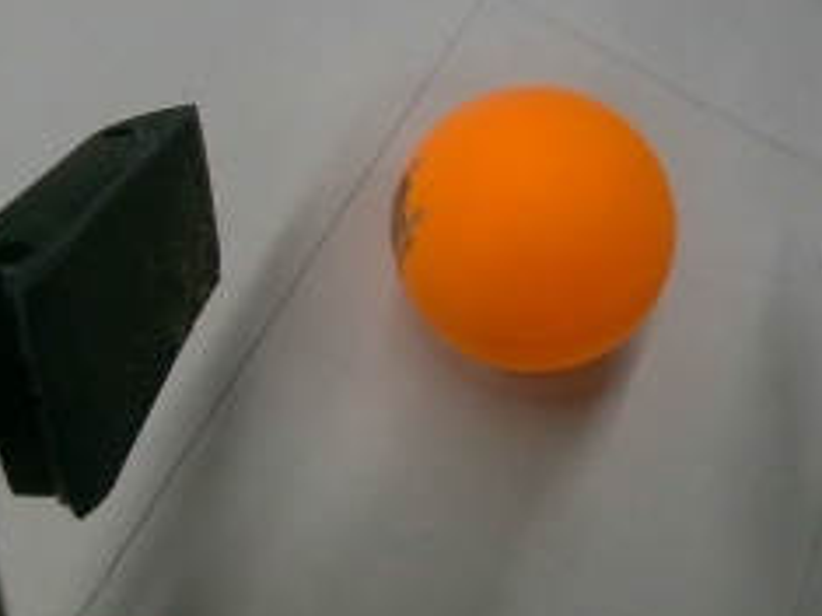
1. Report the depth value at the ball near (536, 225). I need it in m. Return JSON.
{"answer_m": 0.091}
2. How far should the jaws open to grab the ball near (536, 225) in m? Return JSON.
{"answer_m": 0.037}
